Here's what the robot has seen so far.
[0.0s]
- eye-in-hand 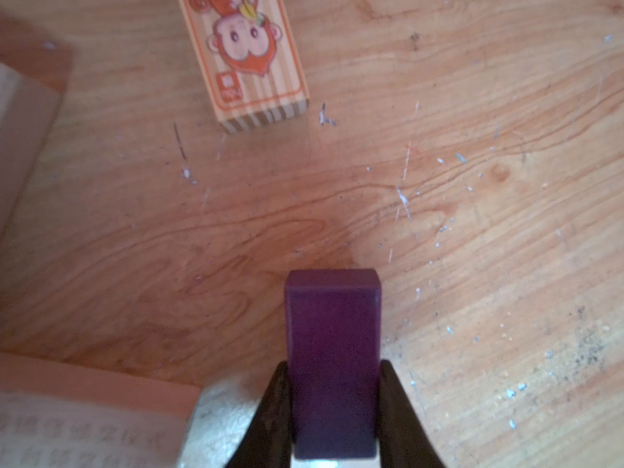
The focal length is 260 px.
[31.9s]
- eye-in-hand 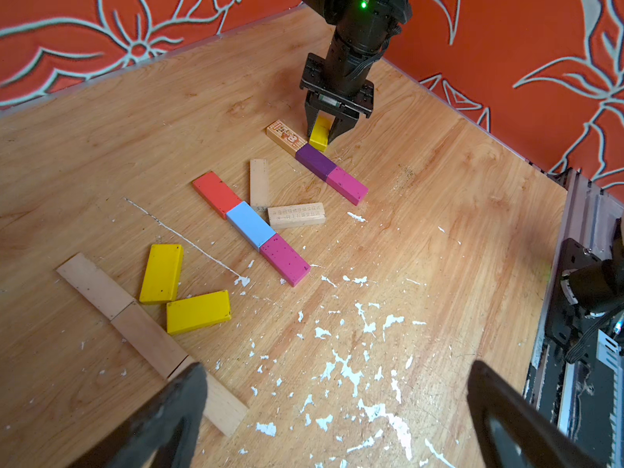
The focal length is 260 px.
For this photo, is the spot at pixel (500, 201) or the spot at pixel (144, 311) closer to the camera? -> spot at pixel (144, 311)
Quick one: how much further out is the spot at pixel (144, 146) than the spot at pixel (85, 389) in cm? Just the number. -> 12.1
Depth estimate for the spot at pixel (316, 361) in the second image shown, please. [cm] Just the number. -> 29.2
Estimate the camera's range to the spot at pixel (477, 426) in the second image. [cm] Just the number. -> 8.5
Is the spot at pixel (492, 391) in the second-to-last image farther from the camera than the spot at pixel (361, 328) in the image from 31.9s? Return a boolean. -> false
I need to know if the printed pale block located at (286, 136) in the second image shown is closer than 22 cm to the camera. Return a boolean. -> false
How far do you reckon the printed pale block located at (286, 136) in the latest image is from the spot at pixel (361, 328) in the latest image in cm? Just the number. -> 28.5
